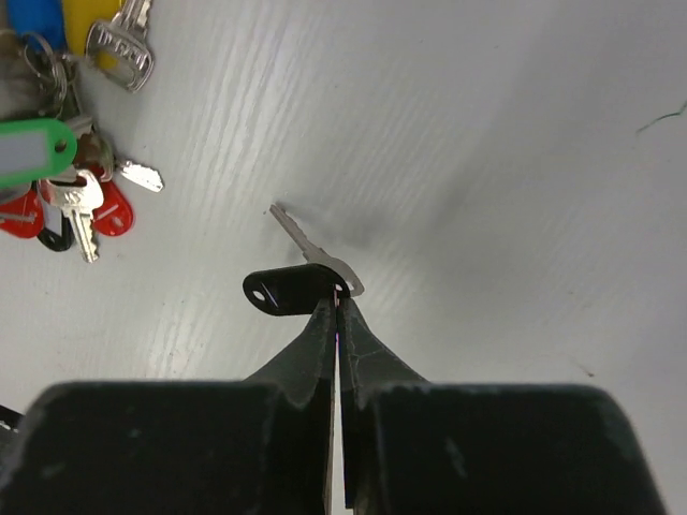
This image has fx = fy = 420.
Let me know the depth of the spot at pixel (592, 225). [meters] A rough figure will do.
0.16 m.
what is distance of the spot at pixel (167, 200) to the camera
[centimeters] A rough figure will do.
19 cm.
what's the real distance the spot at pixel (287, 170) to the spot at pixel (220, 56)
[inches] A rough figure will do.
2 in.
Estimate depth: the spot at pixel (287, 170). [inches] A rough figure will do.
7 in.
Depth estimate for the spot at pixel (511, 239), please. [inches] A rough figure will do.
7 in.
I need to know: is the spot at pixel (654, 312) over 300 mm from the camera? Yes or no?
No.
